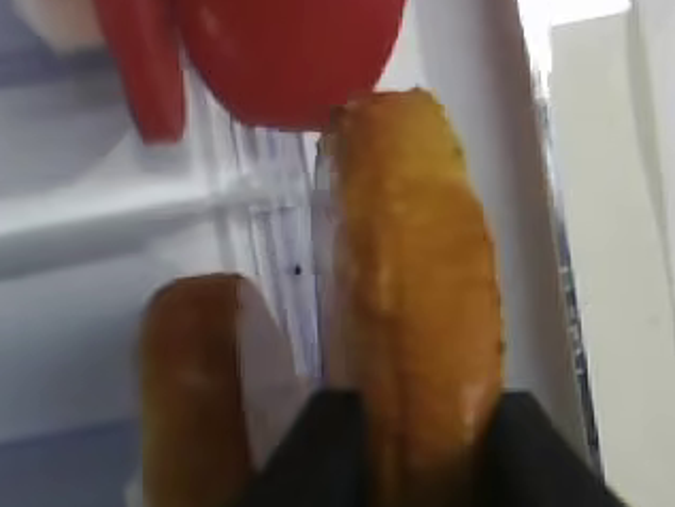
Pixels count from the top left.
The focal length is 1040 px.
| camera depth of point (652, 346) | 26.1 centimetres |
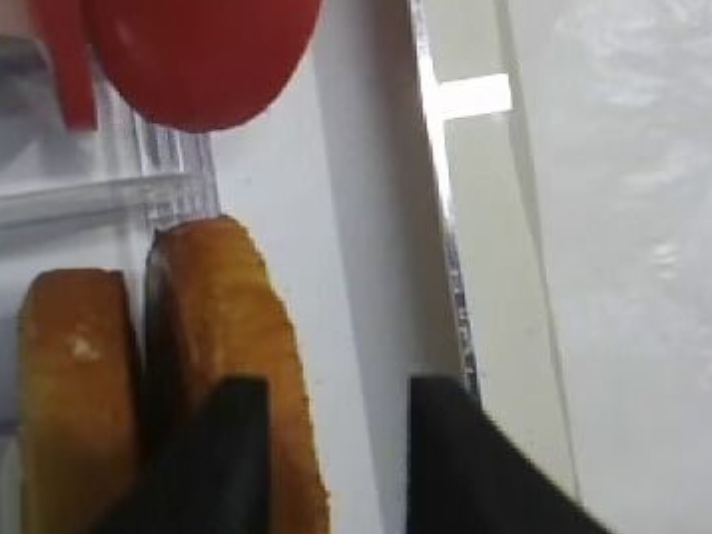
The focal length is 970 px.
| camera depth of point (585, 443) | 26.6 centimetres |
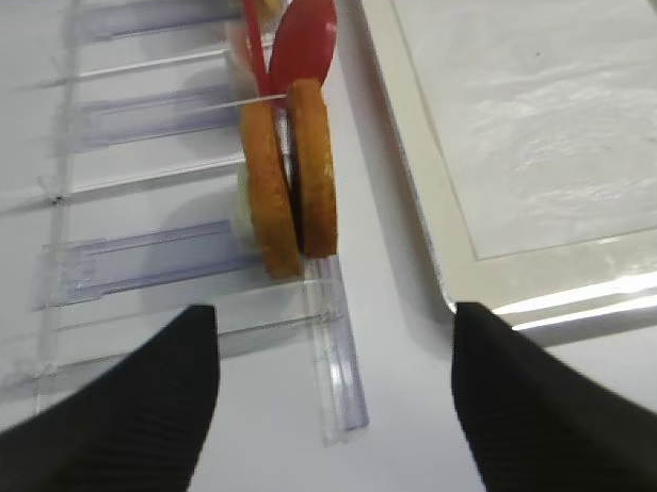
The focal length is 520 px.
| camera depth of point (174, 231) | 34.6 centimetres |
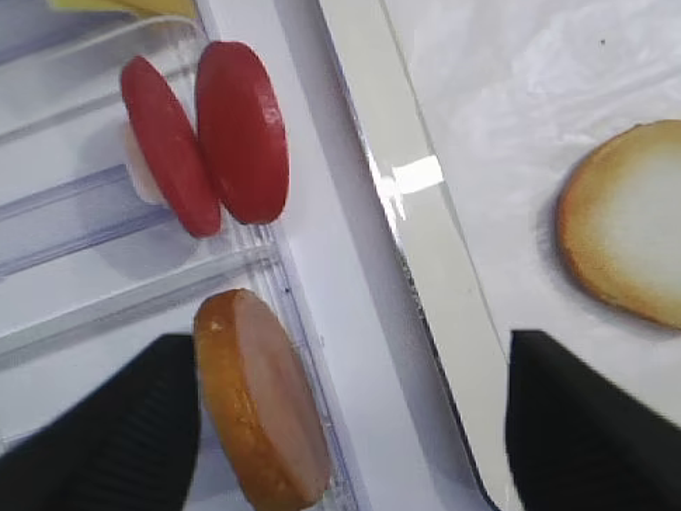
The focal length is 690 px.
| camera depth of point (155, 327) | 35.8 centimetres |
